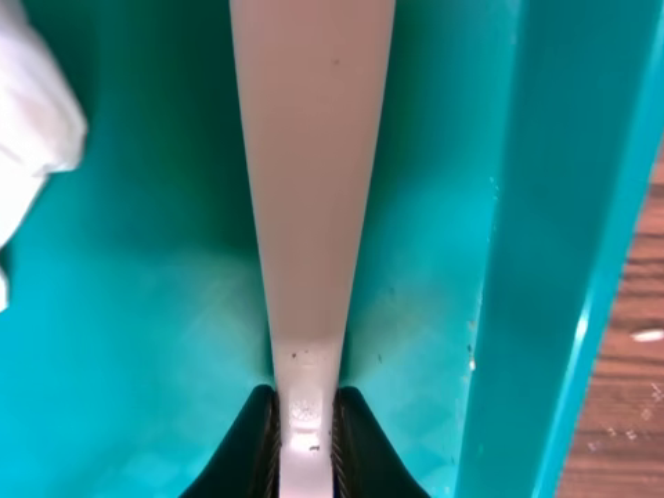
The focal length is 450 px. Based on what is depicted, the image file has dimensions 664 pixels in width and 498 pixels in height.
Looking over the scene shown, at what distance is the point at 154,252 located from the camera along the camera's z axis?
8.8 cm

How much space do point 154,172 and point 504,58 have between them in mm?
62

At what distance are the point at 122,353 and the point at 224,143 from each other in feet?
0.186

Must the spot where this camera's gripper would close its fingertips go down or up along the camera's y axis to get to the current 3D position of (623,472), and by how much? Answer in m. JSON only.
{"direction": "down", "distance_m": 0.025}

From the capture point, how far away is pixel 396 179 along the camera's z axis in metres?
0.081

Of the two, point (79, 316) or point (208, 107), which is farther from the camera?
point (79, 316)

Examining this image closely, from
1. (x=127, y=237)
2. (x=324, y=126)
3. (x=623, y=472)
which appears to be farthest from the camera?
(x=623, y=472)

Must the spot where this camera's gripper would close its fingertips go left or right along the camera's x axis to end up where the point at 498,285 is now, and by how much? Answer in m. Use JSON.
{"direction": "right", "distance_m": 0.039}

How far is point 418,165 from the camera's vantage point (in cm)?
8.0

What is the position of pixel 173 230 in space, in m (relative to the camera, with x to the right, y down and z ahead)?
(-0.031, -0.004, 0.086)

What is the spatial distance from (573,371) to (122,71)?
94 mm

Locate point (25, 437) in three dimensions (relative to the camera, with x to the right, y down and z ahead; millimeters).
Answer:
(-82, 51, 115)

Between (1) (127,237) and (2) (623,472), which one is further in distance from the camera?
(2) (623,472)

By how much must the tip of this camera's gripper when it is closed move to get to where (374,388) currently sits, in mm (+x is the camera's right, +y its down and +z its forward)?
(16, -2, 10)

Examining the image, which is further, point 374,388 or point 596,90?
point 374,388

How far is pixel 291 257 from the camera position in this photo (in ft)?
0.238

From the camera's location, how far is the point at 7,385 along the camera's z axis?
4.17 inches

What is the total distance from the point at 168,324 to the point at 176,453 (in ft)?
0.140

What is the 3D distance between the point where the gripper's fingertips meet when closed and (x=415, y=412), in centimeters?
3.0

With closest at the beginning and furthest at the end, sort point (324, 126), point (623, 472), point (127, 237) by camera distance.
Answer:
point (324, 126) → point (127, 237) → point (623, 472)

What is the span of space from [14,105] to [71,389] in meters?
0.073

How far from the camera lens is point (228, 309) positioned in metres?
0.095

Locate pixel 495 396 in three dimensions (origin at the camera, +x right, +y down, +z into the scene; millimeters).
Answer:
(36, 32, 101)

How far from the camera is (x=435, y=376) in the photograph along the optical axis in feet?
0.338

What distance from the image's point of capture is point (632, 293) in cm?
9.6

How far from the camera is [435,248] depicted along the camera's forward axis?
88 millimetres

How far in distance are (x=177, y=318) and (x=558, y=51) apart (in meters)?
0.085
